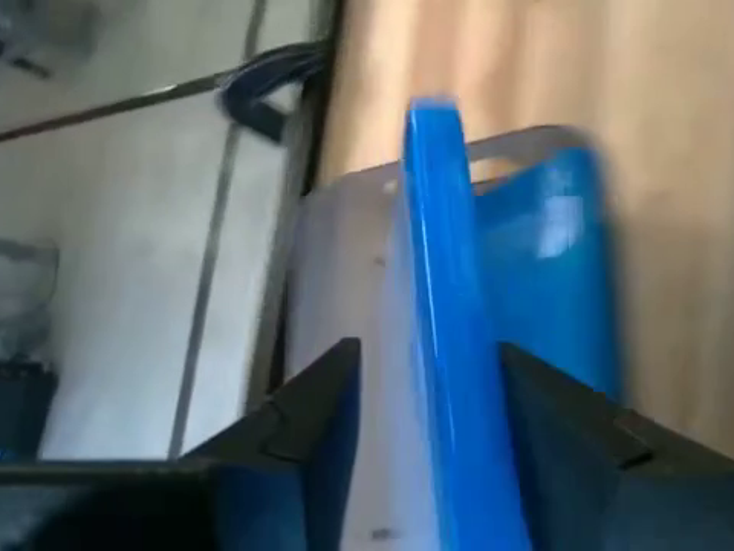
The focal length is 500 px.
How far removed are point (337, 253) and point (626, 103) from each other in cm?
19.5

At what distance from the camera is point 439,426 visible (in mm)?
91

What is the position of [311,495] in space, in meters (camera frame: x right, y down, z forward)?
(-0.007, 0.027, 0.060)

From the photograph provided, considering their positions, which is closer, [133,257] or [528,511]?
[528,511]

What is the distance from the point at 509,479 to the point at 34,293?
273.0 cm

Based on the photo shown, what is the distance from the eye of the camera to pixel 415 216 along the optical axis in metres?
0.108

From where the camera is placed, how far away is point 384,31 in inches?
14.86

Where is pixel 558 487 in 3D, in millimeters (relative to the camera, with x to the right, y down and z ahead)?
(29, 32, 72)

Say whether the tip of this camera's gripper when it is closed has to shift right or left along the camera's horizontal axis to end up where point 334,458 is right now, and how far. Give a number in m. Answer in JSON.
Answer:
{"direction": "left", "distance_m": 0.020}

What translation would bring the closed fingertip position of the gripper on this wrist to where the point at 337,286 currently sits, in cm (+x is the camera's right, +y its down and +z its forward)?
(-3.5, -1.2, 22.7)

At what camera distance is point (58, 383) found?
2.140 m

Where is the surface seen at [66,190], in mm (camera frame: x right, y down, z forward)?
(-1507, -426, 2544)

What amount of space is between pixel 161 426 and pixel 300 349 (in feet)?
5.172

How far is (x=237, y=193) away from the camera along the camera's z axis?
5.842ft

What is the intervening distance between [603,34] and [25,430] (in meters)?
2.433

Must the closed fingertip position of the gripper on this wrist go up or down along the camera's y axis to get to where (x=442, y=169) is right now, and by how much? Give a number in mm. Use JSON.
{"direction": "up", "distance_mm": 44}

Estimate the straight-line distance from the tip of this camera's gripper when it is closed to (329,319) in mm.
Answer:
228

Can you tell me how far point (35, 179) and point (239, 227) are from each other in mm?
1734

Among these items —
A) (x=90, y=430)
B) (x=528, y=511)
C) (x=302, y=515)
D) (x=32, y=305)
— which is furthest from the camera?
(x=32, y=305)

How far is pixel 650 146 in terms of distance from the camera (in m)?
0.244

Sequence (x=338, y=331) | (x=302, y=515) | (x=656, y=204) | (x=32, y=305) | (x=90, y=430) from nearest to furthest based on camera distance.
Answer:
(x=302, y=515), (x=656, y=204), (x=338, y=331), (x=90, y=430), (x=32, y=305)

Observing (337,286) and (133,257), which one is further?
(133,257)

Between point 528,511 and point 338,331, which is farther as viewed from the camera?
point 338,331

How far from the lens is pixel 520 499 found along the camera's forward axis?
0.086 meters

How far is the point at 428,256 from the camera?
10.2 cm

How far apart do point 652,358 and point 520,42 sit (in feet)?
0.676

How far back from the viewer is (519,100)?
0.295 metres
